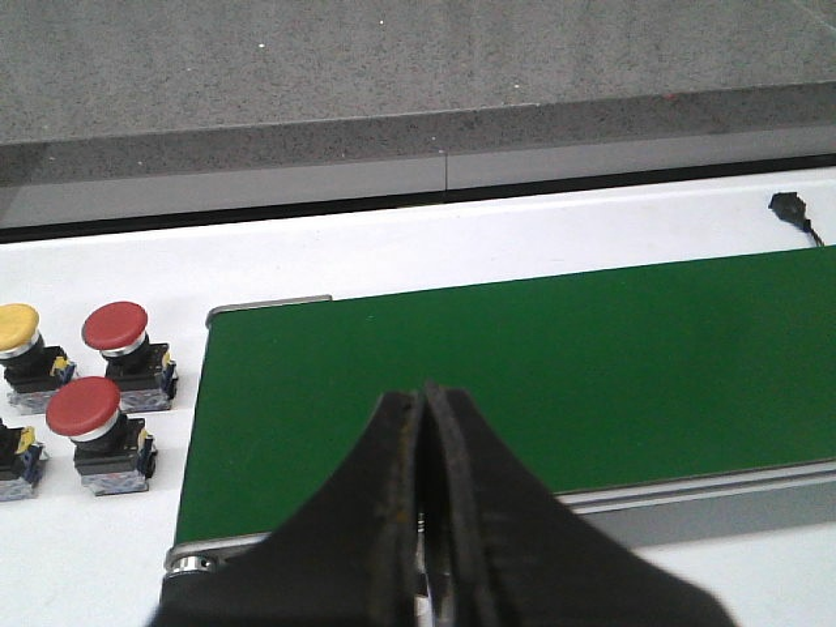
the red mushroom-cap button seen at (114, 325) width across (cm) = 3.7
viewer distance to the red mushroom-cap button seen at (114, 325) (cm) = 39.3
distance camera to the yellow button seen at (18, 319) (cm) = 39.9
